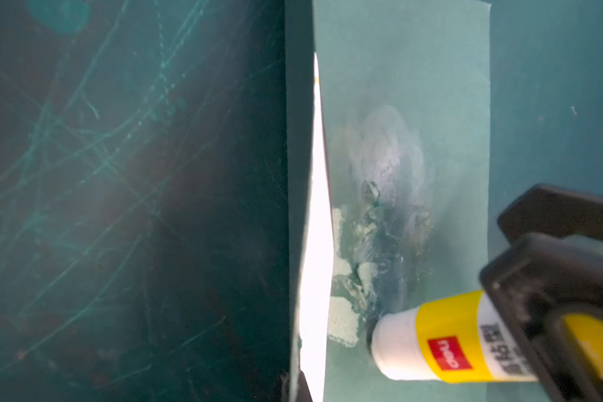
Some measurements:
(1) What would it take, sideways and vertically, for the arm to point at the glue stick at (446, 345)?
(A) left by 0.049 m / up by 0.016 m
(B) right by 0.049 m / up by 0.016 m
Solution: B
(2) Could you tell me the side and height adjustment to line the gripper up with the white sheet at (312, 254)?
(A) right by 0.008 m / up by 0.034 m
(B) right by 0.008 m / down by 0.034 m
Solution: A
(3) how much further does the gripper need to advance to be level with the white sheet at (312, 254)
(A) 0.018 m
(B) 0.030 m
Solution: A
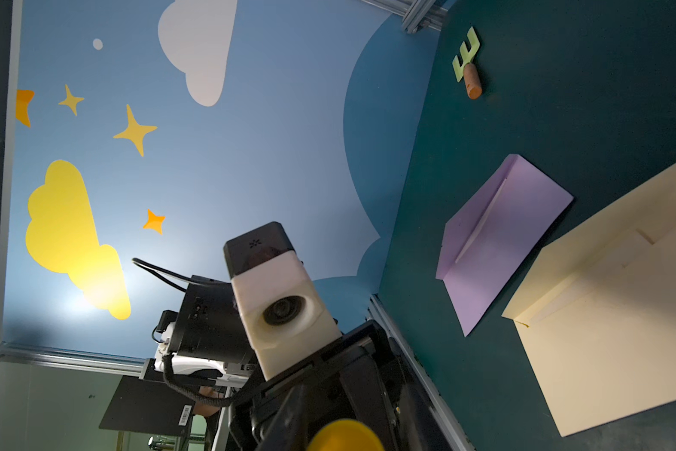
(4) how much further does the gripper need to advance to be level with the cream envelope at (647, 313)
(A) 0.350 m
(B) 0.112 m
(C) 0.198 m
(D) 0.617 m
Solution: B
